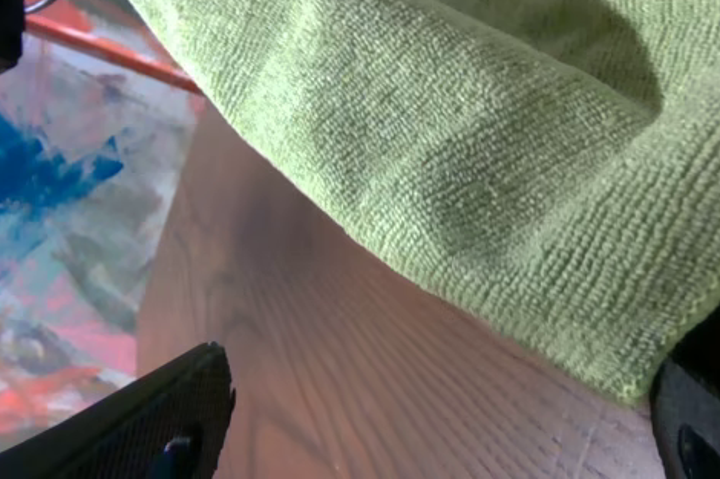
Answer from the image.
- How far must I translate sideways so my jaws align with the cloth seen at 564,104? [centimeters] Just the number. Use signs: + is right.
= +2.8
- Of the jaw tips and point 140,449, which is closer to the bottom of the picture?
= point 140,449
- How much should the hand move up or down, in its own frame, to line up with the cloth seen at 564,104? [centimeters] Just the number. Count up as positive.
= +4.5
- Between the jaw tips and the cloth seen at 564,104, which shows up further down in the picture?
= the jaw tips
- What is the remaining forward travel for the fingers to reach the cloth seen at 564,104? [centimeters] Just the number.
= 3.6
